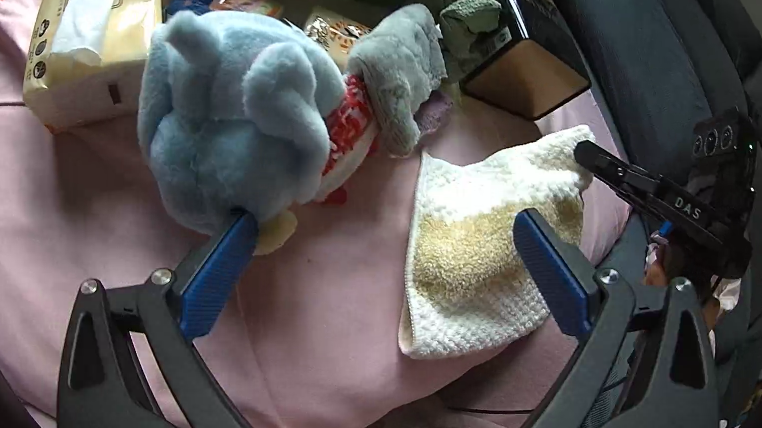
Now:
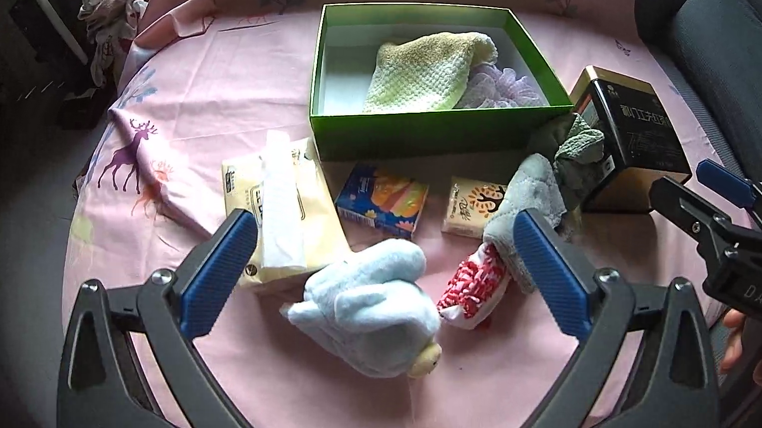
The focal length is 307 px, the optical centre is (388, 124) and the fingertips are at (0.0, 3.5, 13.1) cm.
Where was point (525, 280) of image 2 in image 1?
[399, 133]
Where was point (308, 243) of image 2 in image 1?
[114, 29]
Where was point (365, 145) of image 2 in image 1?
out of view
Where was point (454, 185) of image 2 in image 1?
[314, 15]
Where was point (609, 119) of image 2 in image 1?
out of view
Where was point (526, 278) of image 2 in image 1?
[401, 130]
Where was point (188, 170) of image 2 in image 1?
out of view
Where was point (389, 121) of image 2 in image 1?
out of view
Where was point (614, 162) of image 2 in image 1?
[511, 34]
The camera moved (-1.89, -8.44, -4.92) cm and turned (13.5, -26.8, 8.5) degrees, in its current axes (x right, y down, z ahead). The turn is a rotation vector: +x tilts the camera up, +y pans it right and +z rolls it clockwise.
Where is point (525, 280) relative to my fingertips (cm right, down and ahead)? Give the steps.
In image 1: (399, 133)
Lens distortion: too large to triangulate
Estimated depth ~ 19.3 cm
Right of the camera ~ 10.3 cm
Down from the camera ~ 11.7 cm
From the fingertips = (right, down, depth) - fingertips = (10.3, 11.7, 19.3) - (0.0, 3.5, 13.1) = (10.3, 8.2, 6.2) cm
Would closing now pinch that exact spot? no
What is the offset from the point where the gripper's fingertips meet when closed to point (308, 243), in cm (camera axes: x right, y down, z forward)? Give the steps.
In image 1: (114, 29)
Lens distortion: too large to triangulate
Estimated depth ~ 20.5 cm
Right of the camera ~ -5.8 cm
Down from the camera ~ 8.6 cm
From the fingertips = (right, down, depth) - fingertips = (-5.8, 8.6, 20.5) - (0.0, 3.5, 13.1) = (-5.8, 5.1, 7.4) cm
Would closing now pinch that exact spot? no
